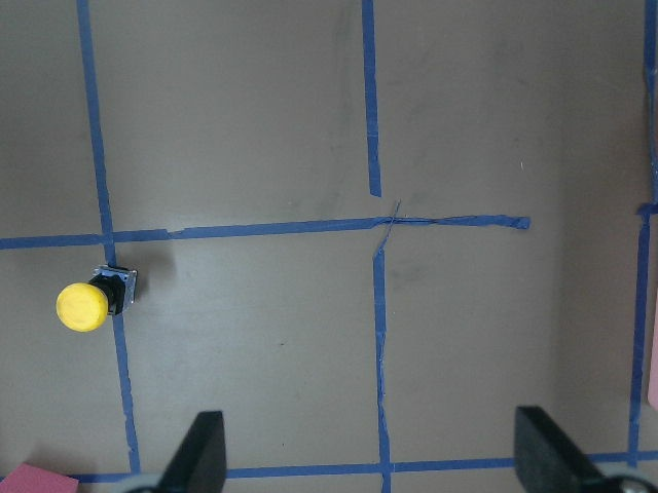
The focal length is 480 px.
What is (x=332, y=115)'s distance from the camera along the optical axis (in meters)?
0.410

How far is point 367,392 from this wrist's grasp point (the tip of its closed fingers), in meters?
0.296

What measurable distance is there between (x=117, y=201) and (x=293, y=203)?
15.7 cm

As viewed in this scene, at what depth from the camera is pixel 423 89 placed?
405mm

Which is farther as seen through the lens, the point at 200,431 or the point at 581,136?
the point at 581,136

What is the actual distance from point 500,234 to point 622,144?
12.8 cm

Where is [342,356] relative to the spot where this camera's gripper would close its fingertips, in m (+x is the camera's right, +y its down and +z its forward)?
(-0.001, 0.043, 0.281)

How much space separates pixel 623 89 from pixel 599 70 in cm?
2.6

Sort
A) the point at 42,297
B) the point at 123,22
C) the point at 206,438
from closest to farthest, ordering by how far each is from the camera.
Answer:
the point at 206,438, the point at 123,22, the point at 42,297

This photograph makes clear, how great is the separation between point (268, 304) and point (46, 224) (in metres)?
0.213

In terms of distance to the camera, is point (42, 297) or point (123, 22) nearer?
point (123, 22)

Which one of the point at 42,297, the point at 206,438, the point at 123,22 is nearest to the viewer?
the point at 206,438

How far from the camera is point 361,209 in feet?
1.381

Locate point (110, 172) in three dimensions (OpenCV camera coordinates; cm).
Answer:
(-19.4, -6.8, 42.1)

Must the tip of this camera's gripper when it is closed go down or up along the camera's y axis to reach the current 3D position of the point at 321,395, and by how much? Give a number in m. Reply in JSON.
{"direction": "down", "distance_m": 0.081}

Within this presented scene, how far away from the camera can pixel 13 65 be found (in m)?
0.409

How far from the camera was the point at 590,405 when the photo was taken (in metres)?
0.443

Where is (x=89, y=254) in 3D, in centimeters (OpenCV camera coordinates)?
(-21.8, 0.5, 43.3)

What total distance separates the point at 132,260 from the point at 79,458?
0.207 meters

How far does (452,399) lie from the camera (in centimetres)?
44.5

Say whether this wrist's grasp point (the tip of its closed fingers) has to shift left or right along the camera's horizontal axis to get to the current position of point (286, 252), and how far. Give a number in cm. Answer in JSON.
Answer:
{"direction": "left", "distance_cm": 5.2}

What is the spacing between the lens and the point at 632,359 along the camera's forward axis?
0.436 meters

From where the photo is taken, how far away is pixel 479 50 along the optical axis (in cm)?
39.9

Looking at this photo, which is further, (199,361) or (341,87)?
(199,361)

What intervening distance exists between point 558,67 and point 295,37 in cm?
22.3

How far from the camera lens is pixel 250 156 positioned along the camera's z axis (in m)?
0.417

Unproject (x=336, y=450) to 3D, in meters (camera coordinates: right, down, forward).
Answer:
(0.006, 0.192, 0.454)
